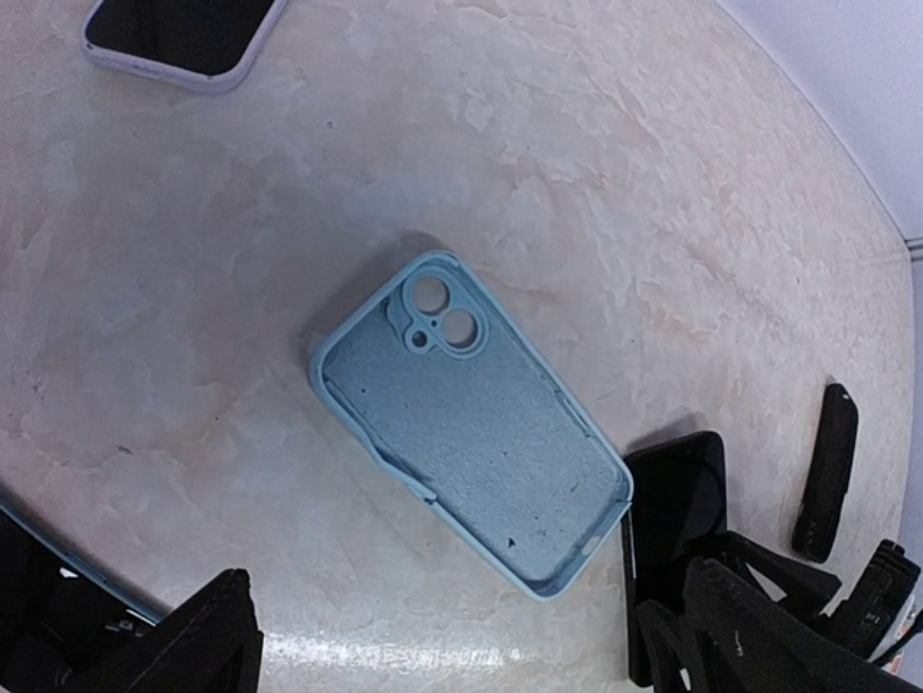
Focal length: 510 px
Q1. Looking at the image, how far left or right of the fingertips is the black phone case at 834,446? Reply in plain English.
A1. Lining my fingers up with the black phone case at 834,446 takes a sideways move of 32.0 cm to the right.

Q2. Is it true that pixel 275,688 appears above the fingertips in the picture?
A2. No.

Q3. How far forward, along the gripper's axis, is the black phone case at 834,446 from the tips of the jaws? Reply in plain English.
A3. Moving straight along its axis, the tool tip reaches the level of the black phone case at 834,446 after 21.5 cm.

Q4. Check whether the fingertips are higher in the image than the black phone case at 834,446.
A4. No.

